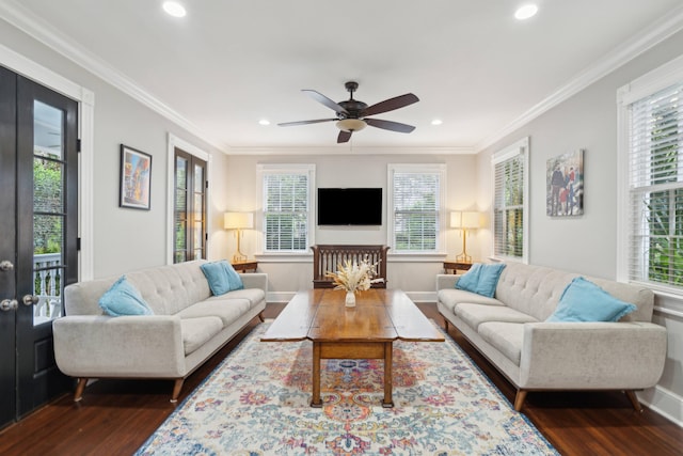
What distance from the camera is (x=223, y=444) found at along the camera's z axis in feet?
6.33

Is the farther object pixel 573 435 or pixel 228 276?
pixel 228 276

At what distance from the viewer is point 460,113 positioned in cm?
402

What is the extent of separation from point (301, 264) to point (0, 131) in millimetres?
4078

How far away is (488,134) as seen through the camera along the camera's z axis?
4.89 meters

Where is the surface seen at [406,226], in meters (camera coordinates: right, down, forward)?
(1.11, -0.02, 5.70)

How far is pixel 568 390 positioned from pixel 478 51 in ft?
8.32

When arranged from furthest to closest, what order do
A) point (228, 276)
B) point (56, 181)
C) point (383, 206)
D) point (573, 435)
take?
point (383, 206) > point (228, 276) > point (56, 181) > point (573, 435)

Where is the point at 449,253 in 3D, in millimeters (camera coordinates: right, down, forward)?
(1853, 438, 5680)

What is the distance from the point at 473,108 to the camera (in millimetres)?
3842

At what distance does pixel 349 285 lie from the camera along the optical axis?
3180 millimetres

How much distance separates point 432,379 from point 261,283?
100 inches

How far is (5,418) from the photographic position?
2094 millimetres

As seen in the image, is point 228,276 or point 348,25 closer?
point 348,25

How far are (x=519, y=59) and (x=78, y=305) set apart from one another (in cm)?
392

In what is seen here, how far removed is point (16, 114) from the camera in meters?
2.18

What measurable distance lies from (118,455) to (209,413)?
0.53 metres

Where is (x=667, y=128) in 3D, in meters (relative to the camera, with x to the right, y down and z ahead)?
(2.26, -0.69, 2.30)

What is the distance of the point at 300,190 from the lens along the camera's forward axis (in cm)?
573

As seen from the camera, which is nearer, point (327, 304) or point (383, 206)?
point (327, 304)

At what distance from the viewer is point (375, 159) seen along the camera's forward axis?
5.66m

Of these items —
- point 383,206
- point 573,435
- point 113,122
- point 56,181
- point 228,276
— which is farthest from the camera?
point 383,206

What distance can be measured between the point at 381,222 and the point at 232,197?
2634 millimetres
